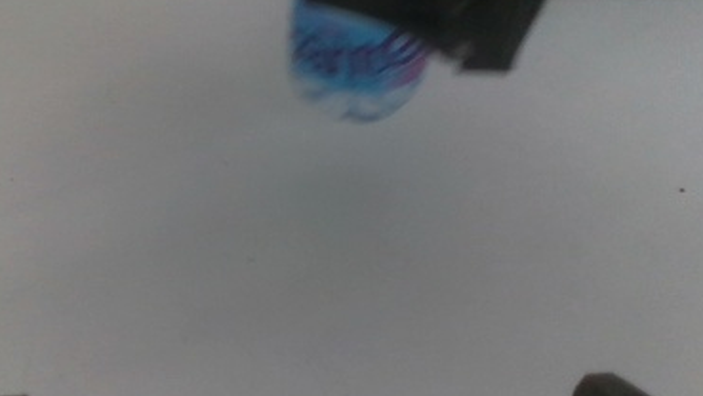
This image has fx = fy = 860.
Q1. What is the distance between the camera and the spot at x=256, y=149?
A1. Approximately 0.469 meters

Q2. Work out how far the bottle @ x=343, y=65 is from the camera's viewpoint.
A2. Approximately 0.339 meters

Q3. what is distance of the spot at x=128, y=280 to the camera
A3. Approximately 0.408 meters

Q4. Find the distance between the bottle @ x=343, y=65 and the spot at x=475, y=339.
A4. Approximately 0.141 meters

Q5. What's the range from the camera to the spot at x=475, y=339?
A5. Approximately 0.394 meters

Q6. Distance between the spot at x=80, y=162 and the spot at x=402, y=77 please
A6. Approximately 0.203 meters

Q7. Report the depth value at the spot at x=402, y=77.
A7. Approximately 0.344 meters

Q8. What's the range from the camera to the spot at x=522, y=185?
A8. Approximately 0.458 meters

